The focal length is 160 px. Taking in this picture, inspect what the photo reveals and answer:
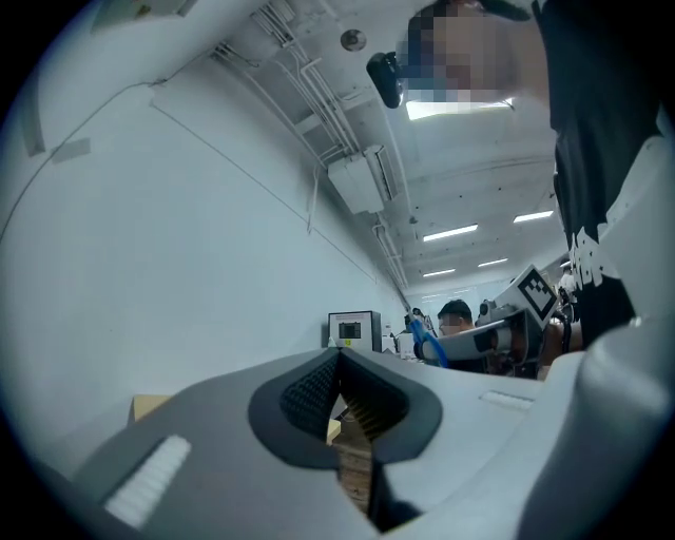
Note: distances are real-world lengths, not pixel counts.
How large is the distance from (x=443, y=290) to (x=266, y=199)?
6868 mm

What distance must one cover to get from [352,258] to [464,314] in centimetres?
188.4

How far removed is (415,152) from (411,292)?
556.2 cm

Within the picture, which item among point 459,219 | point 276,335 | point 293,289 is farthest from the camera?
point 459,219

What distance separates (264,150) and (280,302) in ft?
4.420

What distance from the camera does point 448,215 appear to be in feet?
11.868

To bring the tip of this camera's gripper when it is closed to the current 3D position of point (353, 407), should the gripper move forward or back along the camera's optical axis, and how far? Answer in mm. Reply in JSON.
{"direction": "back", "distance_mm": 30}

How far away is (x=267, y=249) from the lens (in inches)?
43.68

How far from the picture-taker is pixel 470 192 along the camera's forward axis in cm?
277.4

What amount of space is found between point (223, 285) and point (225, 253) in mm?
184

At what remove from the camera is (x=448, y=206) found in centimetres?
328.4

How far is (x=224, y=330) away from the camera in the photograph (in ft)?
2.354

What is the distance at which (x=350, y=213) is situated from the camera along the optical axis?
3061 mm

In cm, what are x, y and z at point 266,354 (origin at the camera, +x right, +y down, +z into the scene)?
(-45.8, 56.1, 91.3)

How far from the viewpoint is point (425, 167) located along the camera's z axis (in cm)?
228.2

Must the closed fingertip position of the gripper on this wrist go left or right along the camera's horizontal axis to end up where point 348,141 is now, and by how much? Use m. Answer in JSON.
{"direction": "right", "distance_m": 0.134}

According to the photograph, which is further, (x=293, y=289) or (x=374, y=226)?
(x=374, y=226)

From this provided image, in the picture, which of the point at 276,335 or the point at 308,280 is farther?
the point at 308,280

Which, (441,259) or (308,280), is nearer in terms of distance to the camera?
(308,280)

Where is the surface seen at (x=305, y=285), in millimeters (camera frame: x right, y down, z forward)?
(-287, 150, 1424)

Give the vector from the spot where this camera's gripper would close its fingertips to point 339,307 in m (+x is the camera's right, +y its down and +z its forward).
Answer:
(0.017, 0.421, 1.806)

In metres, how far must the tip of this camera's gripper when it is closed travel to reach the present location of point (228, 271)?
0.944

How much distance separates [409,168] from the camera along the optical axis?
91.86 inches

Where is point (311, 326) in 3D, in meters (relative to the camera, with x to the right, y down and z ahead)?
(-0.229, 0.524, 1.387)

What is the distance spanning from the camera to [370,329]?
4.147 ft

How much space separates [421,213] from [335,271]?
304.5 cm

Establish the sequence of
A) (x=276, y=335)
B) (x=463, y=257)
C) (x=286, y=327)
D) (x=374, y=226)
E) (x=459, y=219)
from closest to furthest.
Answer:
1. (x=276, y=335)
2. (x=286, y=327)
3. (x=374, y=226)
4. (x=459, y=219)
5. (x=463, y=257)
